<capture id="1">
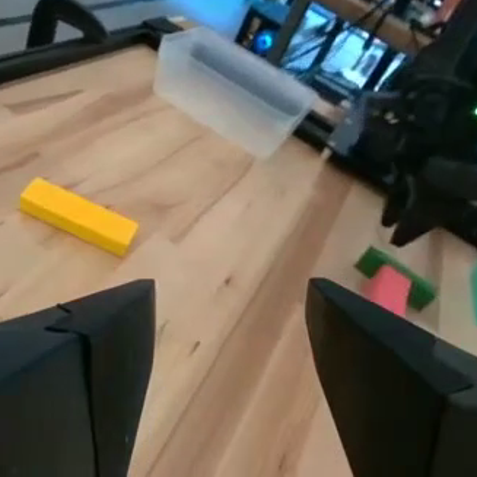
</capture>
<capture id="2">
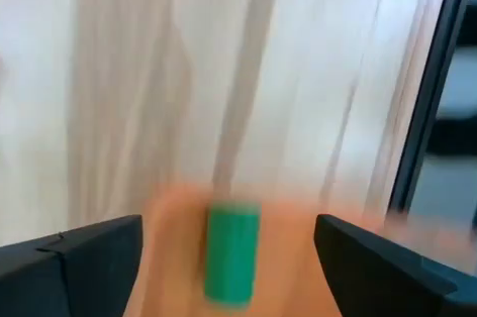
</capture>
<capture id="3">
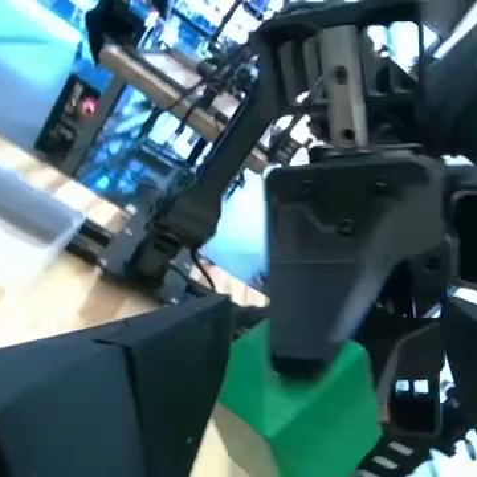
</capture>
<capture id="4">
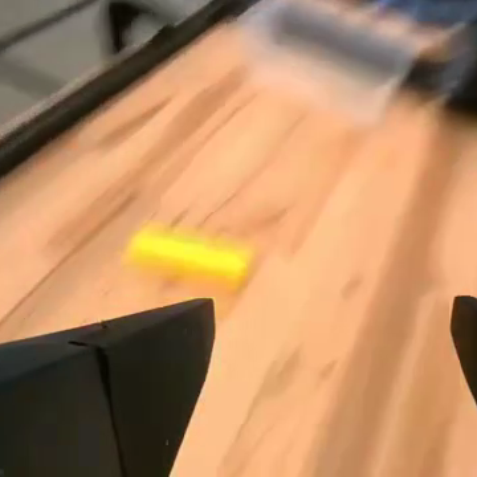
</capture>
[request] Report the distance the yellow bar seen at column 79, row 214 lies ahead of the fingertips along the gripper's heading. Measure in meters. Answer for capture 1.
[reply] 0.245 m
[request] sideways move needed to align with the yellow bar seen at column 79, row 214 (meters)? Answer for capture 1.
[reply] left: 0.095 m
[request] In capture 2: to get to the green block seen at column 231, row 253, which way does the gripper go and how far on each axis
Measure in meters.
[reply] right: 0.009 m / down: 0.057 m / forward: 0.072 m
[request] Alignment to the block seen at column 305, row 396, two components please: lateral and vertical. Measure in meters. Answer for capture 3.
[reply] left: 0.008 m / down: 0.009 m
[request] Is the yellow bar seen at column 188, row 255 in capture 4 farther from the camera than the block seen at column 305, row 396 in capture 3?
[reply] yes
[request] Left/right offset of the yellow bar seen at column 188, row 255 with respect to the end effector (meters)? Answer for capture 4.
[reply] left: 0.091 m
